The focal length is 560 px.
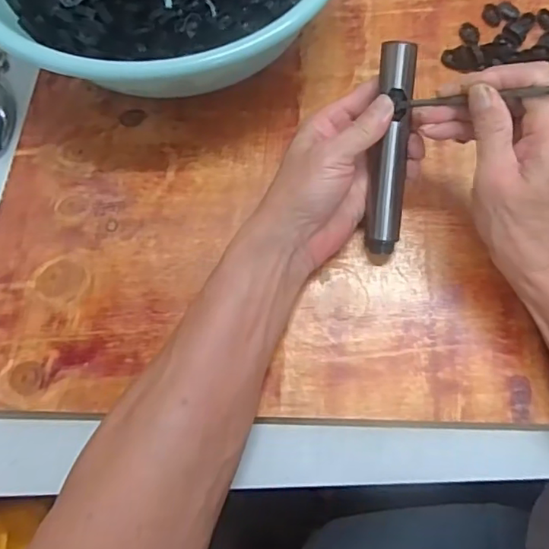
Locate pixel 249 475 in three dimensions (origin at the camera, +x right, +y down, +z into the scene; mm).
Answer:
(-13, 130, 397)

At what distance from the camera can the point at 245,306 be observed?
0.37 meters

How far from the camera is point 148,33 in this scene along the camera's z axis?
1.502 ft

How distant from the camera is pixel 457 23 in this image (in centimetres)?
46.4

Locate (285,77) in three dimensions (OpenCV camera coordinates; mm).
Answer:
(10, -170, 464)

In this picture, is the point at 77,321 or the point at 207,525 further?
the point at 77,321

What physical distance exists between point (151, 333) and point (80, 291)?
61mm

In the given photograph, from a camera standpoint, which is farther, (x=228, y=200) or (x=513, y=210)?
(x=228, y=200)

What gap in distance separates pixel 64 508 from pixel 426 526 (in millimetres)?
248

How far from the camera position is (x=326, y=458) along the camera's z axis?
0.41 m

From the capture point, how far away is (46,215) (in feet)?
1.45

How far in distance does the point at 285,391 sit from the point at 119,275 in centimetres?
14.7

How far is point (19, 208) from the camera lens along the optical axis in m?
0.45

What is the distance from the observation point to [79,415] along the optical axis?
1.336 ft

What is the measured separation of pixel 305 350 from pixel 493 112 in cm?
20.4

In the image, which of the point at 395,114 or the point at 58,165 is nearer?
the point at 395,114

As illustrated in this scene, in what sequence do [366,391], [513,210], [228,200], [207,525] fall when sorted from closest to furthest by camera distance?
[513,210] < [207,525] < [366,391] < [228,200]

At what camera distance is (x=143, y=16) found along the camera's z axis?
462 mm

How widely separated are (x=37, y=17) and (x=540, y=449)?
19.45 inches

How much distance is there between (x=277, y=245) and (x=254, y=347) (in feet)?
0.22

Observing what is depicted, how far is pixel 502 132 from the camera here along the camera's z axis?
314 millimetres

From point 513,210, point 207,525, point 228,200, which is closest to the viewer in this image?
point 513,210

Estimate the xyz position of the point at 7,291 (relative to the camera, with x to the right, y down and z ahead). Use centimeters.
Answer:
(-18.5, 0.8, 42.8)
